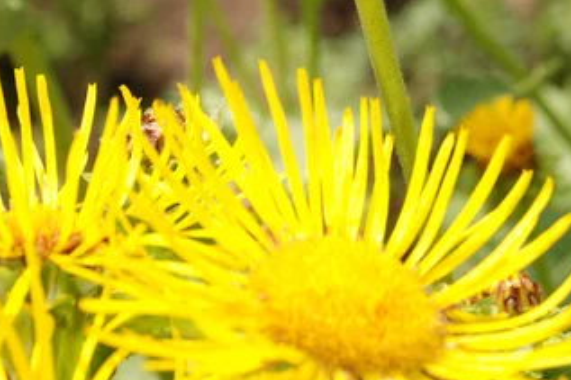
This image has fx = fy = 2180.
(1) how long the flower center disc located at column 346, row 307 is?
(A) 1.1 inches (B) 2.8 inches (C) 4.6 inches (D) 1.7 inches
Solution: (A)
